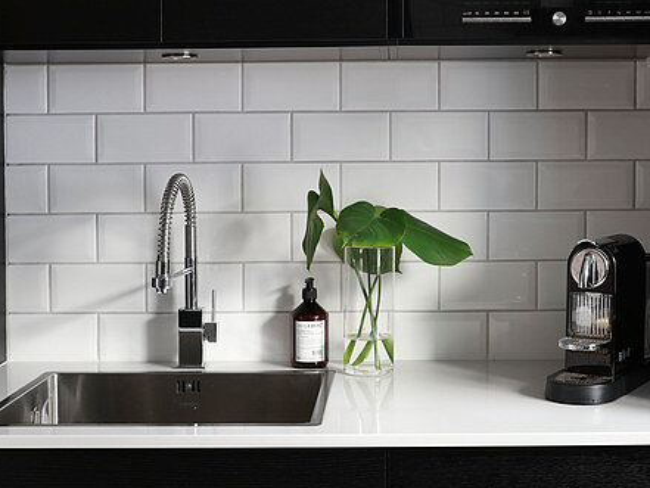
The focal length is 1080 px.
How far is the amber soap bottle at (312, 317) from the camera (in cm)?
212.5
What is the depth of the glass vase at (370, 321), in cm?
215.2
